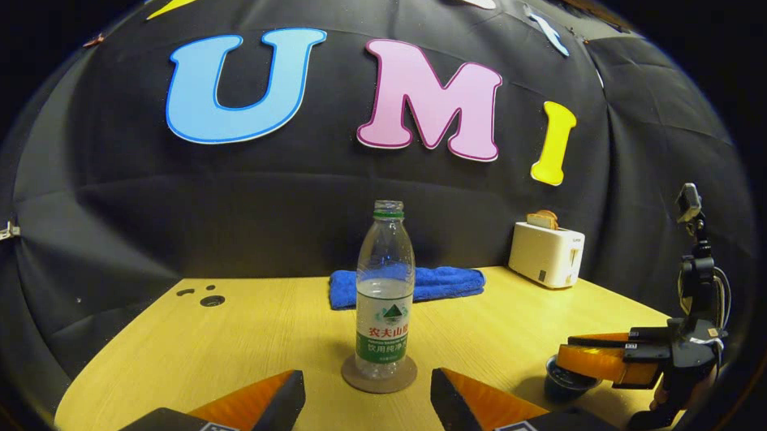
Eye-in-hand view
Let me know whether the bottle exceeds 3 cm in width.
yes
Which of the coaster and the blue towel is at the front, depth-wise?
The coaster, I think.
